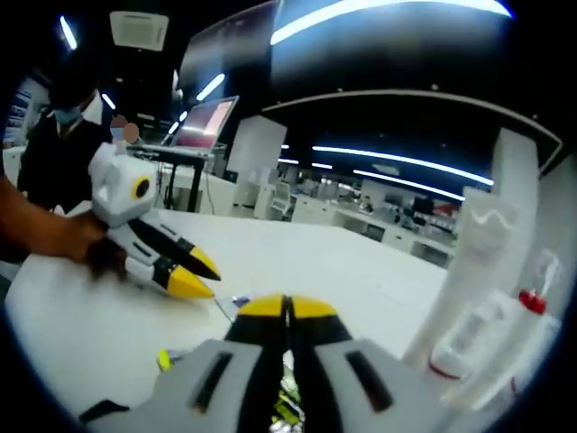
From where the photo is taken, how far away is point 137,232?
175 millimetres

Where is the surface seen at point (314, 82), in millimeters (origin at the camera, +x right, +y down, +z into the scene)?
(450, -2236, 2659)

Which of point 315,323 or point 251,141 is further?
point 251,141

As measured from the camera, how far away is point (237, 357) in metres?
0.050

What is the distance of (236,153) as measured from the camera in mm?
4846

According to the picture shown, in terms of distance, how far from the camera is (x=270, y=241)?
482 millimetres

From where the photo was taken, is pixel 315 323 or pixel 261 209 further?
pixel 261 209

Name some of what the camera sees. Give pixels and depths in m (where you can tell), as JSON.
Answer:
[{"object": "tall white tube", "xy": [477, 271]}, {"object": "red cap", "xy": [532, 302]}, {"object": "person", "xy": [53, 136]}, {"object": "stand", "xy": [204, 117], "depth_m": 0.670}]

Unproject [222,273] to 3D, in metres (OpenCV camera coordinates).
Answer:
(-0.099, 0.091, 0.264)

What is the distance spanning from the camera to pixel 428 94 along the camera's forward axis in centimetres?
162.7

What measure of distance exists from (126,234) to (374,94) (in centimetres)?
330.5

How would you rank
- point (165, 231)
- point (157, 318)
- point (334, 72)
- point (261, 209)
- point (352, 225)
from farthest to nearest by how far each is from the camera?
point (261, 209) > point (352, 225) > point (334, 72) > point (165, 231) > point (157, 318)

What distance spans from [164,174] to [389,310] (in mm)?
1951

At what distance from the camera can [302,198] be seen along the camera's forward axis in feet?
10.301

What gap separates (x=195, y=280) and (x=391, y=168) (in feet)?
18.155

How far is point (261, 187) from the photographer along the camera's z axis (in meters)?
4.085

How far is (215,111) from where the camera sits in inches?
25.30
